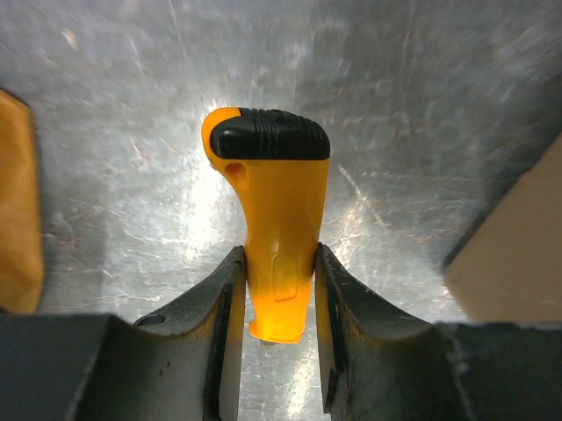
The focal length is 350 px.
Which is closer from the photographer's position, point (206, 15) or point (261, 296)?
point (261, 296)

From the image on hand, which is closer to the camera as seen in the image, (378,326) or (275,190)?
(378,326)

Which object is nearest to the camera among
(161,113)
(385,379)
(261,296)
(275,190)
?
(385,379)

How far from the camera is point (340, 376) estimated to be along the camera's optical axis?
8.1 cm

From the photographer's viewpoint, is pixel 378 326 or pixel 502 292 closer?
pixel 378 326

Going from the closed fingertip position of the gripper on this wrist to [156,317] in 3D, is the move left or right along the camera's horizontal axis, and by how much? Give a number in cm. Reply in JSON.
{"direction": "left", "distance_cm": 2.7}

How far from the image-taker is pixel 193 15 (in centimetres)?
22.1

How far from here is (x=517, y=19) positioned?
22.6 centimetres

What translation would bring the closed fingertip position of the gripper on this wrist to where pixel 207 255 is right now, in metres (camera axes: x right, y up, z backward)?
(-0.061, -0.016, -0.129)

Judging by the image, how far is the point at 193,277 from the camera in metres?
0.285

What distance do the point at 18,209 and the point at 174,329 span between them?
24.3 cm

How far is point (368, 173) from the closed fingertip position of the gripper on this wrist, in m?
0.135

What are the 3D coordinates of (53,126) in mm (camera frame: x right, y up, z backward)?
(-166, 60, -243)

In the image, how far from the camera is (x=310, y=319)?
30.1 cm

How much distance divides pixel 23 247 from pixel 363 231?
25.5 centimetres

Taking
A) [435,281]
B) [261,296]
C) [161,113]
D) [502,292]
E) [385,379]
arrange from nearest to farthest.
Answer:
[385,379], [261,296], [502,292], [161,113], [435,281]

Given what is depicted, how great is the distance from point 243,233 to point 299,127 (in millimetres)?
177

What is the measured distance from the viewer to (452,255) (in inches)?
11.14

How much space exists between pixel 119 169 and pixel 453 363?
0.265 m

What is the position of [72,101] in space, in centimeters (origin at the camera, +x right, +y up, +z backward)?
(-14.9, 7.7, -23.7)

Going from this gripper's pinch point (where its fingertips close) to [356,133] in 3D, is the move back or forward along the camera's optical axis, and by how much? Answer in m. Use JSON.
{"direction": "forward", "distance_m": 0.099}

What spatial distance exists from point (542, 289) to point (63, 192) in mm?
325

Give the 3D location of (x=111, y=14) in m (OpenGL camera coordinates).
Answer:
(-0.113, 0.128, -0.220)

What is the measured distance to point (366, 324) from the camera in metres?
0.069

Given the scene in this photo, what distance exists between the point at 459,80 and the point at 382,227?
0.390 feet

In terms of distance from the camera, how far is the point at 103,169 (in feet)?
0.832

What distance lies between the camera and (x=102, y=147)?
0.248m
